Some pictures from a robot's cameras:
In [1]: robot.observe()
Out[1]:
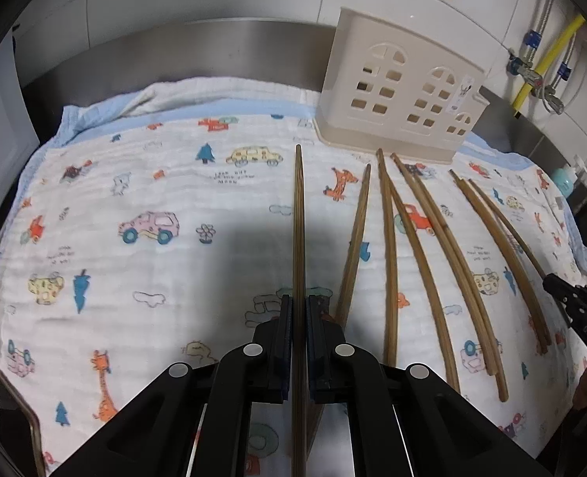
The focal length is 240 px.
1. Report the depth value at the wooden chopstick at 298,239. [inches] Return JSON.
{"result_in": 6.4}
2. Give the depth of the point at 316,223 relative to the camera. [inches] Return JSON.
{"result_in": 6.9}
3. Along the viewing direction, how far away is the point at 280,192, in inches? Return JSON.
{"result_in": 7.4}
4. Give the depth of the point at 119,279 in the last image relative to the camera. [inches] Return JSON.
{"result_in": 5.1}
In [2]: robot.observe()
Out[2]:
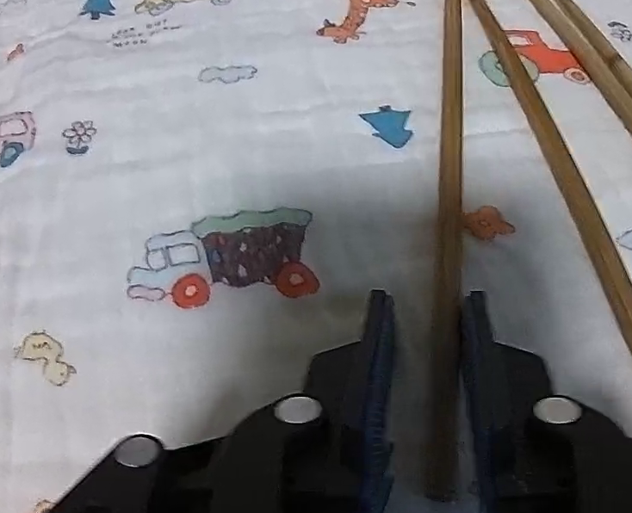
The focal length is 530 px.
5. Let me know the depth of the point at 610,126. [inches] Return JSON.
{"result_in": 6.2}
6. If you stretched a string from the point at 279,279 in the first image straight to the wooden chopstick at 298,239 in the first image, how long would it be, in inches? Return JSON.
{"result_in": 1.2}
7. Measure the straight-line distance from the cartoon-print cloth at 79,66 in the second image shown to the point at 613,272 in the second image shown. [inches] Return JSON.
{"result_in": 8.2}
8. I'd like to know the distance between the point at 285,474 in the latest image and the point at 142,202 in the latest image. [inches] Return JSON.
{"result_in": 4.2}
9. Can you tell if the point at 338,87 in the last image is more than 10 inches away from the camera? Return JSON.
{"result": false}
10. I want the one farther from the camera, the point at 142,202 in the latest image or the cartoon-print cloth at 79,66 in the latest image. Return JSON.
{"result": "cartoon-print cloth at 79,66 in the latest image"}
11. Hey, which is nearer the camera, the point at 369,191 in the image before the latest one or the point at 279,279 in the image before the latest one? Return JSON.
{"result": "point at 279,279 in the image before the latest one"}
